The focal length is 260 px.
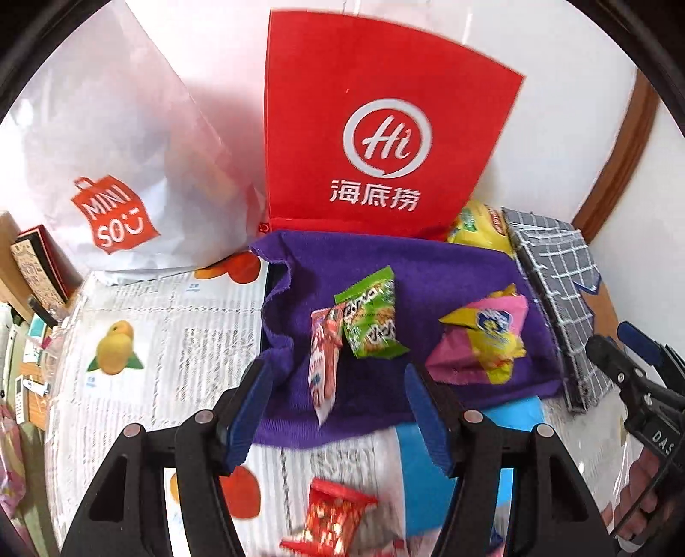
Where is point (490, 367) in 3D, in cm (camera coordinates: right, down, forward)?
(15.4, 7.1, 22.9)

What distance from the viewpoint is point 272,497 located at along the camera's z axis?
0.163m

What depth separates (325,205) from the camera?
0.880ft

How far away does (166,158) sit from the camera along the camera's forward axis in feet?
0.507

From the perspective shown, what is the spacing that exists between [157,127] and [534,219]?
1.755 feet

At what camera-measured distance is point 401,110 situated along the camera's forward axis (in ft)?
0.599

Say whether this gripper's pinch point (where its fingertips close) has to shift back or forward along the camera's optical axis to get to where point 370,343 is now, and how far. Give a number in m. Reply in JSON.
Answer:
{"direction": "forward", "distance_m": 0.083}

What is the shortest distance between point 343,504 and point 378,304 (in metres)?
0.171

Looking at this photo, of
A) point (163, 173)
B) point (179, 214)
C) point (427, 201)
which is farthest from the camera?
point (427, 201)

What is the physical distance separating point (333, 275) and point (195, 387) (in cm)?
19.0

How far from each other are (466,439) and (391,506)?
13.1 cm

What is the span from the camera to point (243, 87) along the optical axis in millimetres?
228

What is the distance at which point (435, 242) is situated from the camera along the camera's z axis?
0.309 metres

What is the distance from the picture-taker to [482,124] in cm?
18.3

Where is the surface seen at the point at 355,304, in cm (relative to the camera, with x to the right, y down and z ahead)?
(1.6, 0.6, 23.6)

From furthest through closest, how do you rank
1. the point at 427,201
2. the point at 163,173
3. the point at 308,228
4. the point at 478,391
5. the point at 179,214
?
1. the point at 308,228
2. the point at 427,201
3. the point at 478,391
4. the point at 179,214
5. the point at 163,173

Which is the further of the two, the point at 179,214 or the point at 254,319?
the point at 254,319

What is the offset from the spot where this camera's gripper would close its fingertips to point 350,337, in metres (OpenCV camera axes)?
(0.011, -0.002, 0.086)

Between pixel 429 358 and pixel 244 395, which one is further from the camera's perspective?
pixel 429 358

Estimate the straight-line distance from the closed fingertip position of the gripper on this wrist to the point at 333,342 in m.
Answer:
0.082

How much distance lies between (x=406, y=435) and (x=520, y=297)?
0.629 feet

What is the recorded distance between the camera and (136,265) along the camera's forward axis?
0.229 m

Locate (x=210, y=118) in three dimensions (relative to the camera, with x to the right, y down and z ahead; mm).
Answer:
(-164, -230, 251)

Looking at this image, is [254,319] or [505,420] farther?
[254,319]

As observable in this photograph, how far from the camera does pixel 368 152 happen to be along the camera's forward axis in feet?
0.720

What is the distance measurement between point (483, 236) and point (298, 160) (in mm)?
277

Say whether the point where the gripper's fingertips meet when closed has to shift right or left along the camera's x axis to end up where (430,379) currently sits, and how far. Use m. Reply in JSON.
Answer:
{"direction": "right", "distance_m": 0.036}
